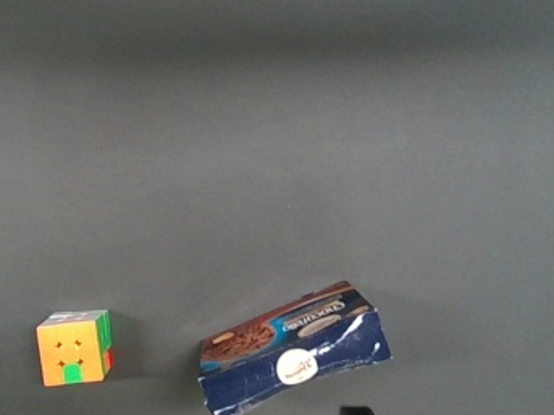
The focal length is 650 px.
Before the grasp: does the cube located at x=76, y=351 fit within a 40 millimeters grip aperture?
nope
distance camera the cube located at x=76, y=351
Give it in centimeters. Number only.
57.1
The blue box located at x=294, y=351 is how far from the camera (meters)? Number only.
0.528
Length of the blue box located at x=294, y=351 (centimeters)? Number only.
15.9
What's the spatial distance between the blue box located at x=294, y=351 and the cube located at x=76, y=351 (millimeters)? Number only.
192
